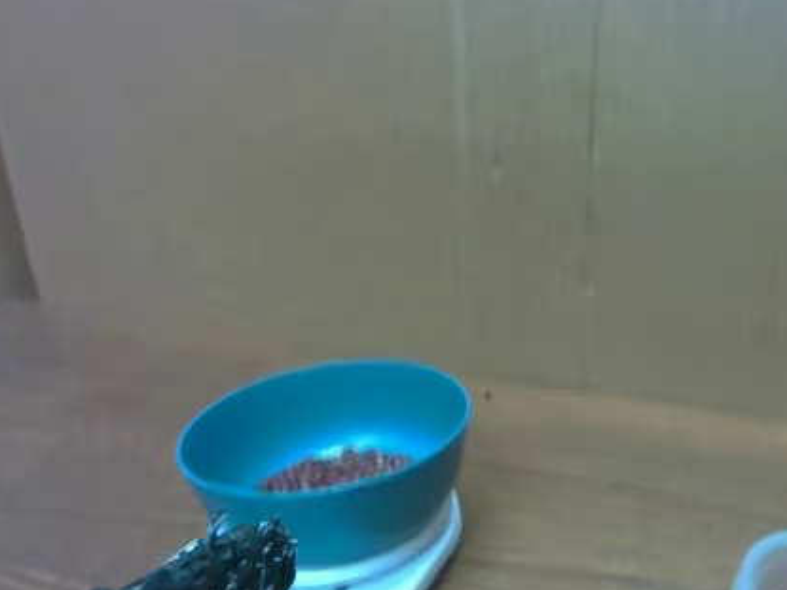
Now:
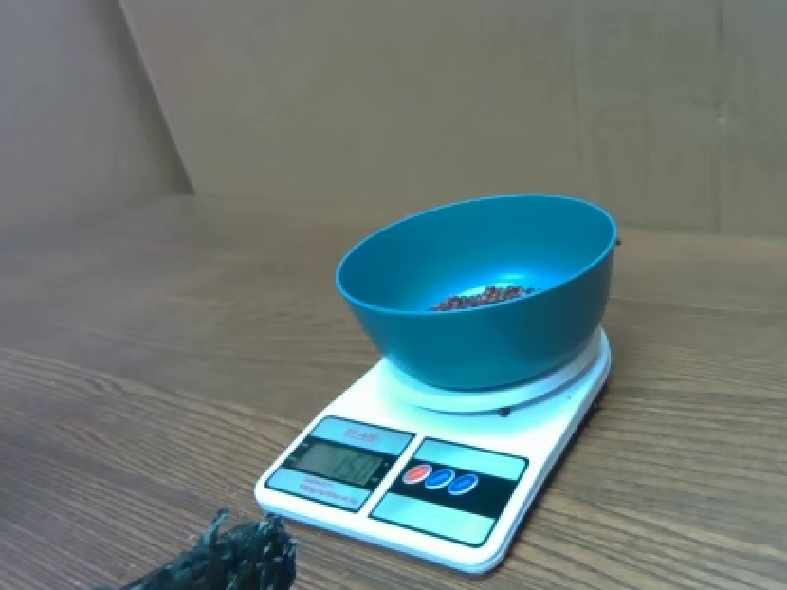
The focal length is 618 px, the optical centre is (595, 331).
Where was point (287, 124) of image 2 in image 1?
[162, 247]
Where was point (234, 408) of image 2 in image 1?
[32, 576]
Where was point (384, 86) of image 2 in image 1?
[270, 225]
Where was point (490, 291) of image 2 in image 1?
[346, 453]
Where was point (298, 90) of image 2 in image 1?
[180, 217]
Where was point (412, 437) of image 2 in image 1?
out of view
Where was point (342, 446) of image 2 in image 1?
out of view
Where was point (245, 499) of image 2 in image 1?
out of view
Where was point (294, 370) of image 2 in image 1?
[119, 528]
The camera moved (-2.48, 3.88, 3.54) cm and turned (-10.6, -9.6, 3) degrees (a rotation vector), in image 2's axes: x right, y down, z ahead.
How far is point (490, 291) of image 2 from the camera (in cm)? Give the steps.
Match in image 1: (346, 453)
Lens distortion: small
Corrected for the turn = (346, 453) rotated by (10.6, 9.6, -3) degrees = (467, 343)
Shift in y = 343 − 291 = 52 px
Pixels from centre = 343 − 331 = 12 px
Depth = (focal length × move down − pixels from centre × move ahead) / shift = (618 × 3.88 − 12 × 3.54) / 52 = (2397.84 − 42.48) / 52 = 2355.36 / 52 = 45.3 cm
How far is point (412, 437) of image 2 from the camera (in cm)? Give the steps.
Match in image 1: out of view, so can't triangulate
Depth by eye ≈ 35.3 cm
